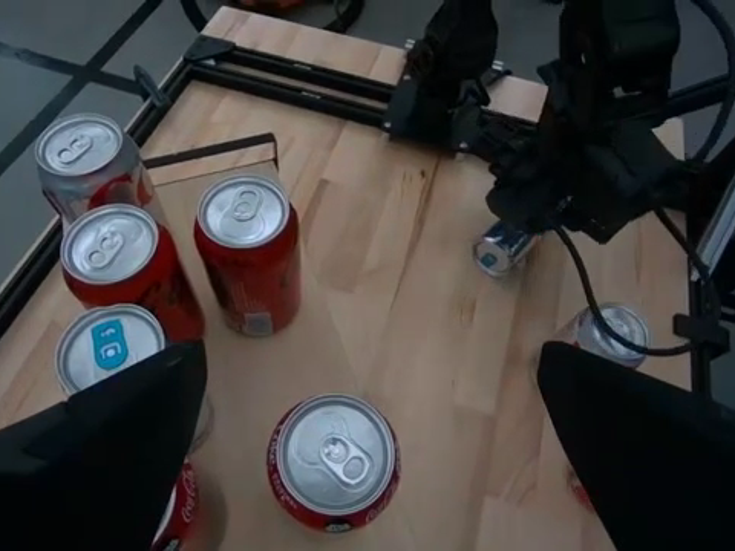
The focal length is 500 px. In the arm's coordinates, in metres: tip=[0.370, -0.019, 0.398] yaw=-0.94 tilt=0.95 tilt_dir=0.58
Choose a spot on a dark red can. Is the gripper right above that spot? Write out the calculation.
Dark red can: at (178, 522)
Spot straight below the gripper: (337, 492)
Error right in the picture ~ -0.069 m
Error up in the picture ~ -0.011 m
Picture right, in the arm's axes = (cos(yaw), sin(yaw)) = (cos(-0.94), sin(-0.94)) = (0.590, -0.808)
Picture up, in the arm's axes = (-sin(yaw), cos(yaw)) = (0.808, 0.590)
Move = error right * picture right + error up * picture up = -0.069 * (0.590, -0.808) + (-0.011) * (0.808, 0.590) = (-0.050, 0.049) m
Target = tip + move = (0.370, -0.019) + (-0.050, 0.049) = (0.320, 0.030) m
Length of the move = sqrt((-0.050)**2 + 0.049**2) = 0.070 m
Lined up (within 0.02 m)? 0.070 >= 0.02, so no
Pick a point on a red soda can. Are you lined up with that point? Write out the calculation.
Red soda can: at (334, 452)
Spot straight below the gripper: (337, 492)
Error right in the picture ~ -0.001 m
Error up in the picture ~ 0.017 m
Picture right, in the arm's axes = (cos(yaw), sin(yaw)) = (cos(-0.94), sin(-0.94)) = (0.590, -0.808)
Picture up, in the arm's axes = (-sin(yaw), cos(yaw)) = (0.808, 0.590)
Move = error right * picture right + error up * picture up = -0.001 * (0.590, -0.808) + 0.017 * (0.808, 0.590) = (0.013, 0.011) m
Target = tip + move = (0.370, -0.019) + (0.013, 0.011) = (0.383, -0.008) m
Length of the move = sqrt(0.013**2 + 0.011**2) = 0.017 m
Lined up (within 0.02 m)? 0.017 < 0.02, so yes
